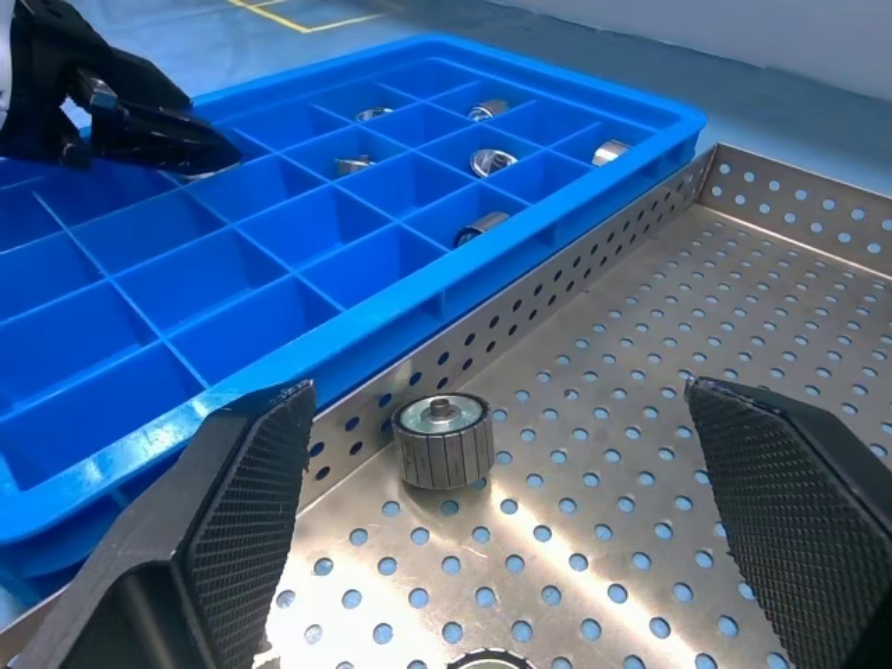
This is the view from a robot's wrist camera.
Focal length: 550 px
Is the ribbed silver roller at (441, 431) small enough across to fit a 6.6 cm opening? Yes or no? Yes.
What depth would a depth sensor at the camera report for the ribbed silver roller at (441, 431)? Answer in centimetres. 20
